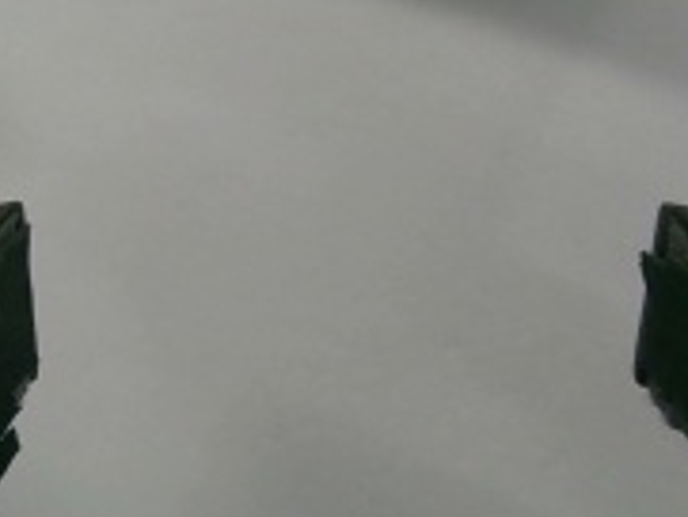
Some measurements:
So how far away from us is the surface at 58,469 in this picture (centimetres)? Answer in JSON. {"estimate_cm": 18.1}
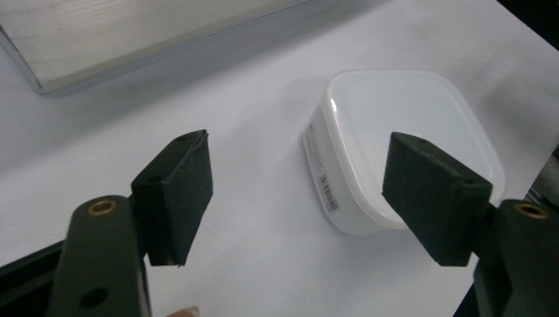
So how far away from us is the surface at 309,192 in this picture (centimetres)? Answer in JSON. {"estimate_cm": 22.7}
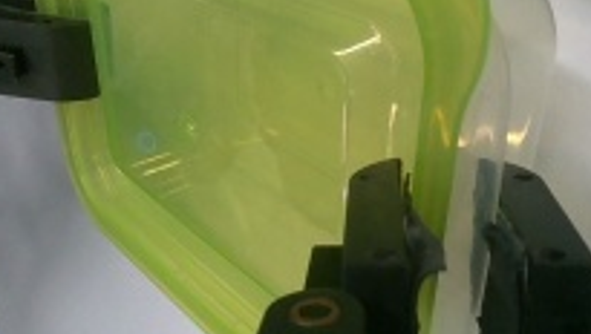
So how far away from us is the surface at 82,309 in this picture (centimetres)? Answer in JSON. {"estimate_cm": 28.3}
